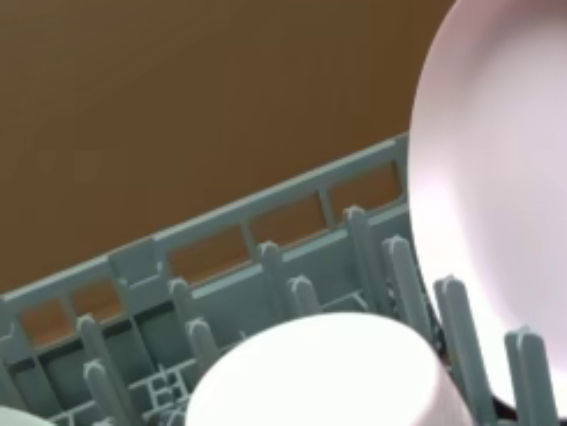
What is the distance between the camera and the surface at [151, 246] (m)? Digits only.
0.441
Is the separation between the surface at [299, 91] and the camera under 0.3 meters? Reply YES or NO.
NO
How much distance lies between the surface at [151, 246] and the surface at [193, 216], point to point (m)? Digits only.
0.175
